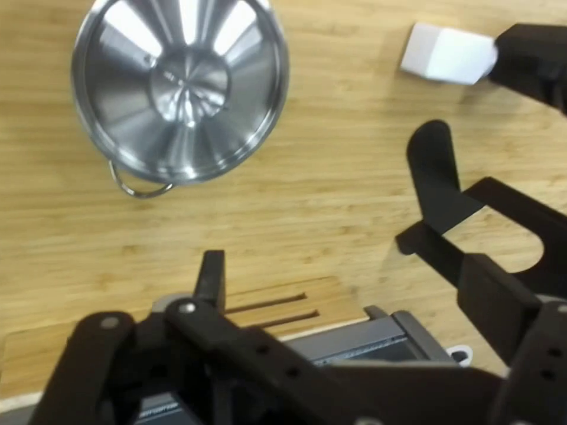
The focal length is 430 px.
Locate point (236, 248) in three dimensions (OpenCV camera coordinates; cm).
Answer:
(-4.3, 3.3, 39.6)

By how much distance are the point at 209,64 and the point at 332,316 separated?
0.832 feet

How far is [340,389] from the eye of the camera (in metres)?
0.078

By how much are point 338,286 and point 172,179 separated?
23.4 cm

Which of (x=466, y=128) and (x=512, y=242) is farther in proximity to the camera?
(x=512, y=242)

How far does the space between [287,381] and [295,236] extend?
1.100 ft

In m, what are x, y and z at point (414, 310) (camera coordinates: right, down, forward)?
(0.168, 0.127, 0.567)

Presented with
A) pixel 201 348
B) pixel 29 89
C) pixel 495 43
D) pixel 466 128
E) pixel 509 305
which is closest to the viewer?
pixel 201 348

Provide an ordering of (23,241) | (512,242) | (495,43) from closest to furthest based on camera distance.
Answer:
(23,241) < (495,43) < (512,242)

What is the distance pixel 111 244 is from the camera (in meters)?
0.342

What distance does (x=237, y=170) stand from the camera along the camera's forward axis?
13.92 inches

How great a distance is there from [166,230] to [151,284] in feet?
0.186

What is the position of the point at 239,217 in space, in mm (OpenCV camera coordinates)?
(-39, 4, 379)

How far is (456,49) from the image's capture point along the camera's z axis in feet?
1.134

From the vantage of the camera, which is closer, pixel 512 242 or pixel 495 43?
pixel 495 43

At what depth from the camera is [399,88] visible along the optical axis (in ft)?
1.232

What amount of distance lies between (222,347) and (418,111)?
0.354 metres

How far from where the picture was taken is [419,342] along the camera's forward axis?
0.379m

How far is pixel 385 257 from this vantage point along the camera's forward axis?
0.489 m

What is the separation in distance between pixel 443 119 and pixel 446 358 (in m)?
0.215

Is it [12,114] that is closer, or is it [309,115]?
[12,114]

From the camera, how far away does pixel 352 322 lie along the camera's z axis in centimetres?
39.4

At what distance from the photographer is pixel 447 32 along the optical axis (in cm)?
33.6
